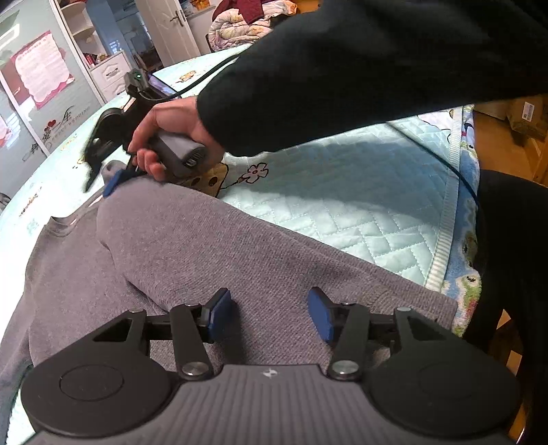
The range from the camera to the surface at (x=369, y=98) is 0.153 m.
The image puts the surface at (x=434, y=282) at a depth of 0.156 m.
The distance between the lens and the surface at (x=110, y=309) is 0.210 m.
The distance between the lens and the surface at (x=242, y=33) is 1.253 m.
The distance from the camera to the surface at (x=121, y=116) is 0.241 m.
Comparing how far the surface at (x=148, y=142) and the surface at (x=152, y=53) are from the camera, the farther is the surface at (x=152, y=53).
The Euclidean distance from the surface at (x=369, y=98) to the surface at (x=121, y=116) measures 0.264 m.
